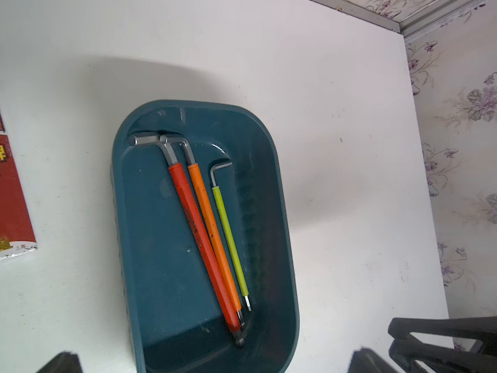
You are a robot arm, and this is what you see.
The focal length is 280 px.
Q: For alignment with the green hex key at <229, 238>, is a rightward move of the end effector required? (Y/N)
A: Y.
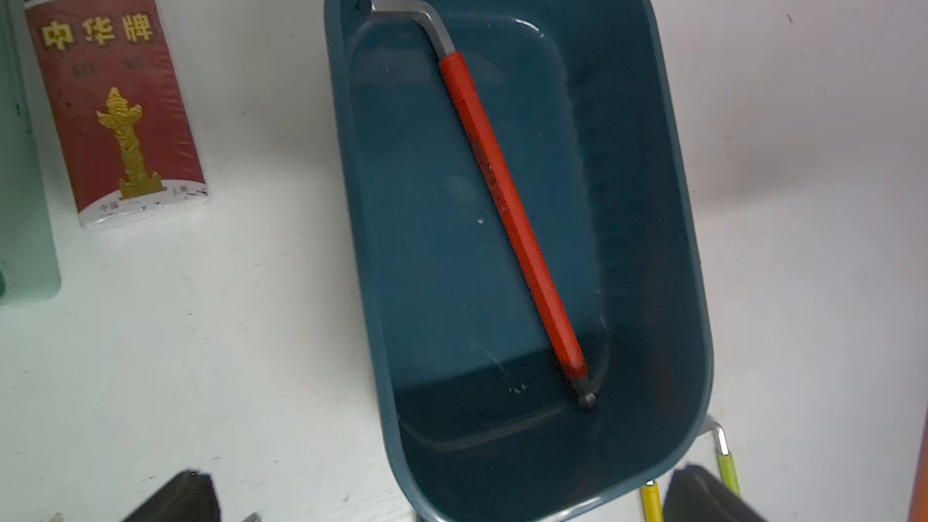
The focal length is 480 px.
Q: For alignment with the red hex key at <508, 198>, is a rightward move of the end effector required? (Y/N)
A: Y.
